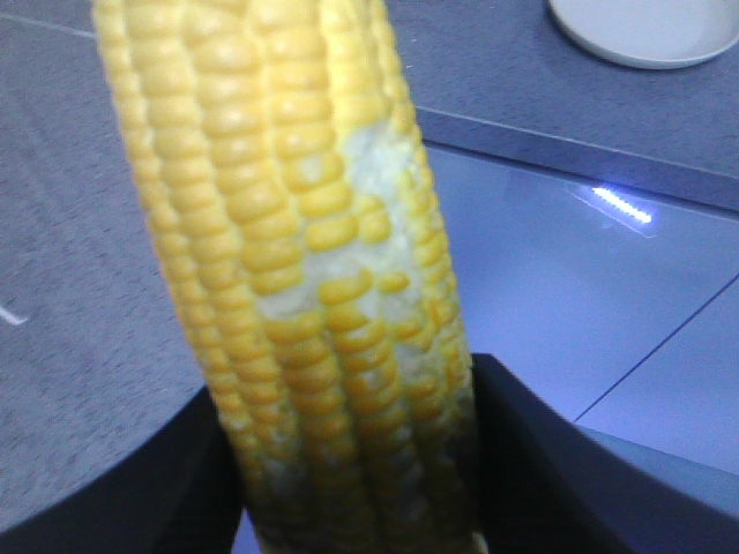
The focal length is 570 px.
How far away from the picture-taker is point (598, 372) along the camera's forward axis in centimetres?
82.1

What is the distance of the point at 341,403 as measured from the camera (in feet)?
0.279

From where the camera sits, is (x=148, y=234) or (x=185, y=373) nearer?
(x=185, y=373)

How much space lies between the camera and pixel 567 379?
0.846 m

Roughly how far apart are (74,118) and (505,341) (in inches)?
23.85

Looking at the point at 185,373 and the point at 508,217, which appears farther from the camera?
the point at 508,217

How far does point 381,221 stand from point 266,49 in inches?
1.09

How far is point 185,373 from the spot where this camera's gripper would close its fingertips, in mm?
303

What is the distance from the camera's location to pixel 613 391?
33.28 inches

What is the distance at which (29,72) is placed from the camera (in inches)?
22.30

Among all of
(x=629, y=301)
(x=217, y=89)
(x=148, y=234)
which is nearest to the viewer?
(x=217, y=89)

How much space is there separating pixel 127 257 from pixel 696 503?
0.438 m

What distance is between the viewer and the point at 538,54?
1.916 feet

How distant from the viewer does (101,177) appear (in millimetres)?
491

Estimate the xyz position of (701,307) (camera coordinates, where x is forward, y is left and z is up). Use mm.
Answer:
(671, -408, -61)

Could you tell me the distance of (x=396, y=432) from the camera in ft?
0.288

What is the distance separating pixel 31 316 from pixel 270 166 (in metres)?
0.411

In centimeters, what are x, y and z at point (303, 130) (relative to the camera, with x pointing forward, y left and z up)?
(7.6, 0.7, 1.6)

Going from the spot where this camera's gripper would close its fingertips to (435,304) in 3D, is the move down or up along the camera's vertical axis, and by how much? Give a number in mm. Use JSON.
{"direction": "up", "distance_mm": 22}

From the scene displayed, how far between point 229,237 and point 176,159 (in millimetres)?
12

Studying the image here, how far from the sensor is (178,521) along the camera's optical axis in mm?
64

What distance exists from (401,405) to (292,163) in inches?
1.58

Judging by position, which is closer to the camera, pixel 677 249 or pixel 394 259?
pixel 394 259

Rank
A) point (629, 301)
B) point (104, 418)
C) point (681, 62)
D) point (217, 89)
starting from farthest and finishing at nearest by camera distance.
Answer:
1. point (629, 301)
2. point (681, 62)
3. point (104, 418)
4. point (217, 89)

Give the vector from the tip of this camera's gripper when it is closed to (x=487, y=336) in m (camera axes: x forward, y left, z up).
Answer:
(0.694, -0.192, -0.086)

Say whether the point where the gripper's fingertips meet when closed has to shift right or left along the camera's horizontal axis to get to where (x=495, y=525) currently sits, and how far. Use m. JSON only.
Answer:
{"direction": "right", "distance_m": 0.024}

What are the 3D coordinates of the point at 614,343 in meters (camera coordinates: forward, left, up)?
(0.770, -0.352, -0.118)
